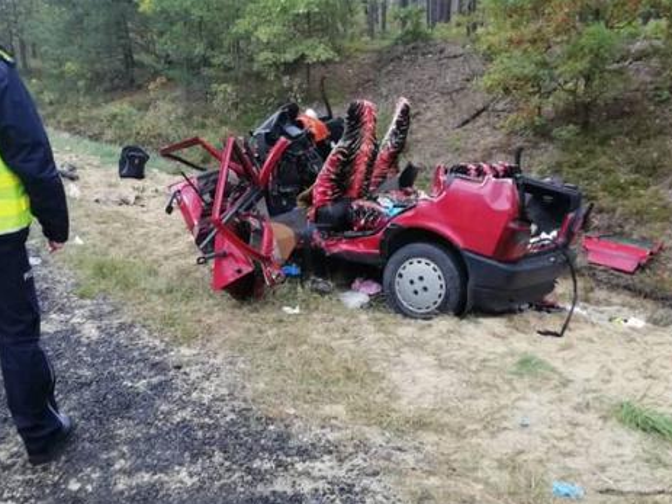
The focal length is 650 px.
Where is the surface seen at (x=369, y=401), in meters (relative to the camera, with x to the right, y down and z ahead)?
(0.19, 0.84, 3.70)

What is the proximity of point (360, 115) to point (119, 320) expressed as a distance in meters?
2.57

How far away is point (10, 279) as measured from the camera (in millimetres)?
2786

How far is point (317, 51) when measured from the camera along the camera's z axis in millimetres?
13026

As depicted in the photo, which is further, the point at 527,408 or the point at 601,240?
the point at 601,240

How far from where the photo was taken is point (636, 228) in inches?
324

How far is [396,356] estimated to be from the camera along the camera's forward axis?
434 cm

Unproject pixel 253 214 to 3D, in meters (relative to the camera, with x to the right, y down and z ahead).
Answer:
(-0.70, -0.32, 5.44)

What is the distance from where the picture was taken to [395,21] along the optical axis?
53.4ft

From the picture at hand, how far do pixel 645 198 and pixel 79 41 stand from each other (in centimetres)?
1577

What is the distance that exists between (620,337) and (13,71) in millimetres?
4558

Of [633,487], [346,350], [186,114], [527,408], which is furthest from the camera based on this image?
[186,114]

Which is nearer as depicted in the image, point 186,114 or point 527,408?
point 527,408

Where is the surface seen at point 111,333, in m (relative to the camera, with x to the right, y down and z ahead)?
(-1.61, 0.58, 4.56)

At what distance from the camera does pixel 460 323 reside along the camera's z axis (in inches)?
196

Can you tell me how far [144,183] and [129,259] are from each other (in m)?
4.21

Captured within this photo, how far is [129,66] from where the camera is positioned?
1963cm

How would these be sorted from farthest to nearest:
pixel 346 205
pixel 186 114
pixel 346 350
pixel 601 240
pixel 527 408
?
pixel 186 114, pixel 601 240, pixel 346 205, pixel 346 350, pixel 527 408

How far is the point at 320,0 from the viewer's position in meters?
12.6

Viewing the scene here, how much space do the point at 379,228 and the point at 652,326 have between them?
8.73 feet

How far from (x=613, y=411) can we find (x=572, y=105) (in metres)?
7.46

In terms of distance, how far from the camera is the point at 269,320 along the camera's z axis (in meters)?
4.87

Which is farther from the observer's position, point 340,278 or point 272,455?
point 340,278
